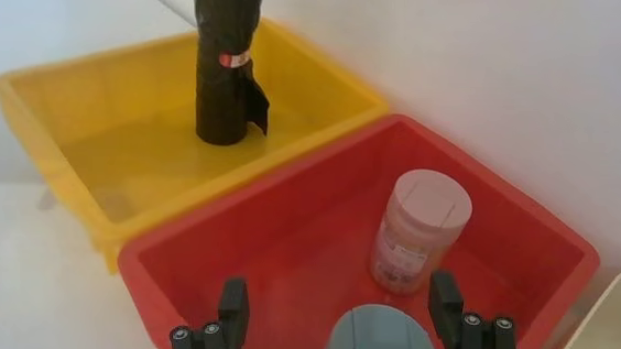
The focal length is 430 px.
Side to side, the width of the pale jar is about 0.05 meters.
At full length, the pale jar measures close to 0.09 meters.
The camera sees the yellow bin at pixel (65, 173) at a depth of 0.25 meters.
Of the pale jar and the red bin at pixel (337, 303), the one farther from the camera is the red bin.
Measured in 3D, the distance from the yellow bin at pixel (65, 173) to the grey-lidded container at pixel (381, 342) is 0.20 meters.
The real-world distance between the pale jar at pixel (420, 228) and the red bin at pixel (337, 303) is approximately 0.08 meters.
